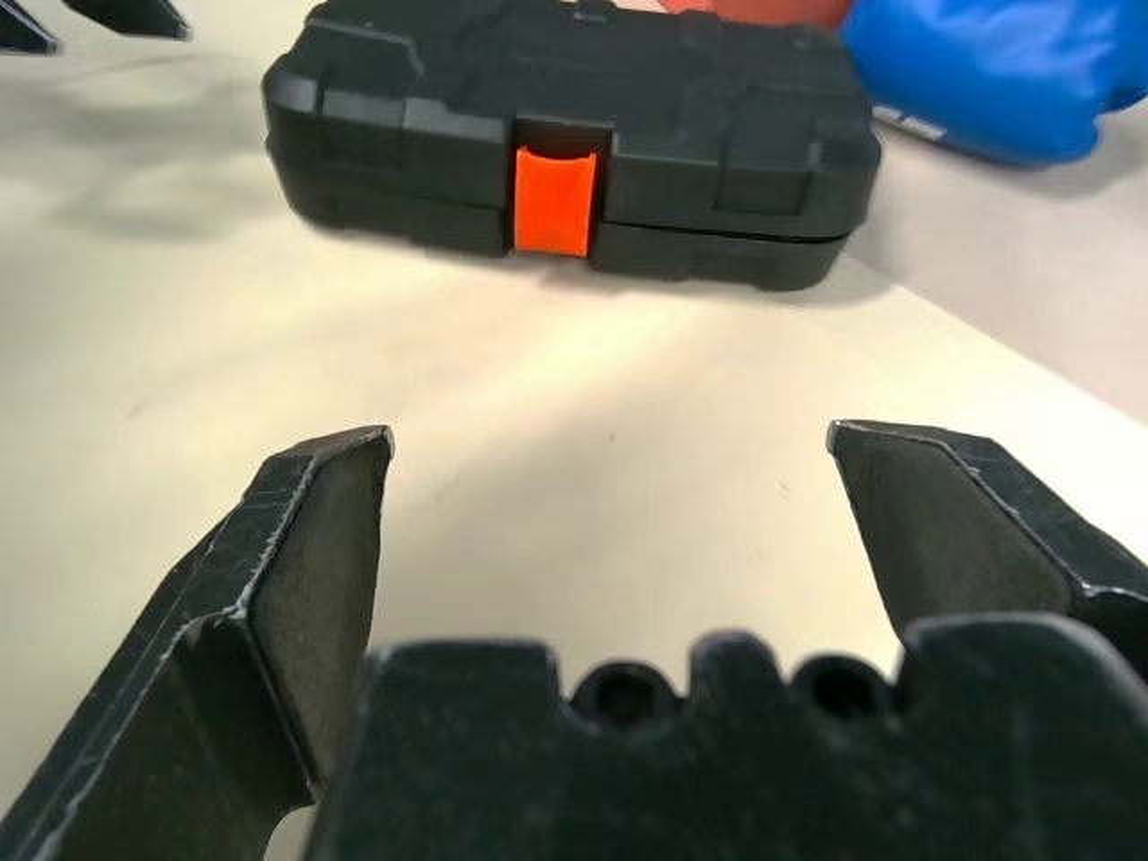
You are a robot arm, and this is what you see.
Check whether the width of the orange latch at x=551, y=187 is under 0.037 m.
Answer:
yes
